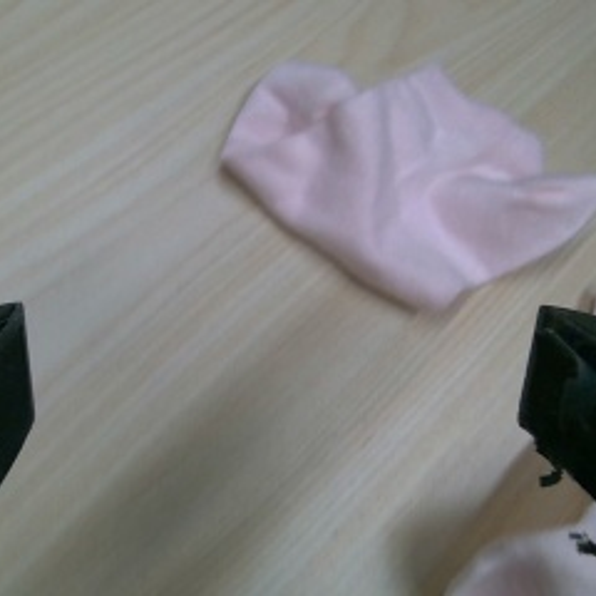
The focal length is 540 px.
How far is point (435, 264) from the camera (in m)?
0.195
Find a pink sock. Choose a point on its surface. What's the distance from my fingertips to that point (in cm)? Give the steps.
Where the fingertips would meet: pixel (274, 334), depth ~ 11.4 cm
Pink sock: pixel (391, 170), depth ~ 20.4 cm
Ahead = object depth - fingertip depth = 20.4 - 11.4 = 9.0 cm
Right of the fingertips ~ 5.2 cm
Down from the fingertips ~ -5.6 cm
Total distance = sqrt(ahead**2 + right**2 + down**2) = sqrt(9.0**2 + 5.2**2 + (-5.6)**2) = 11.8 cm
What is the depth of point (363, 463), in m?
0.170
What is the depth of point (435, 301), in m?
0.192
